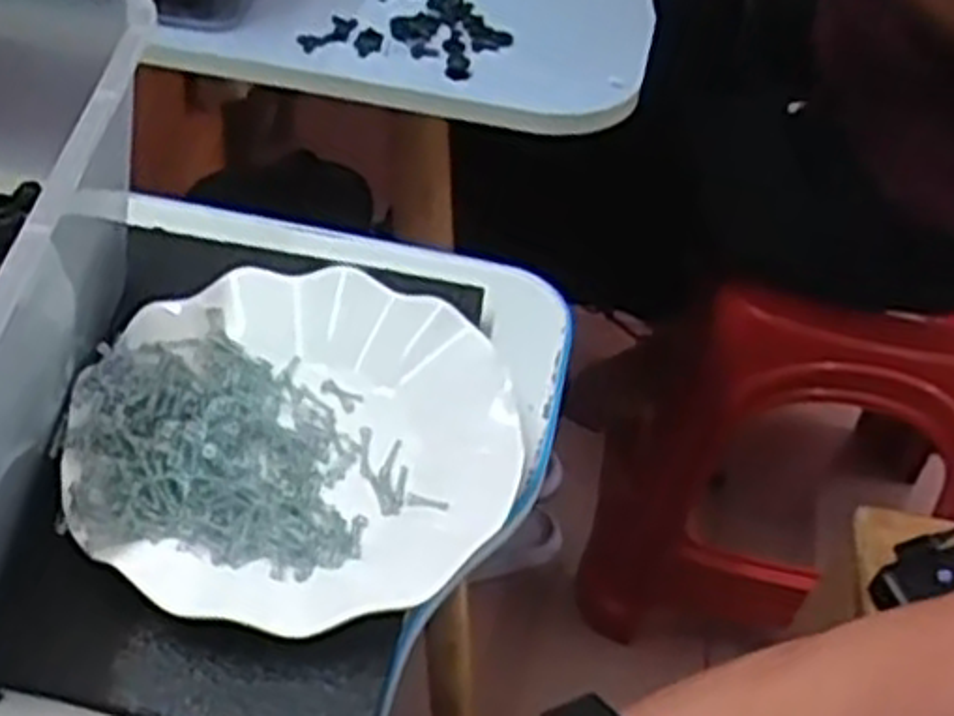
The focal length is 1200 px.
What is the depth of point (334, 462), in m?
0.485
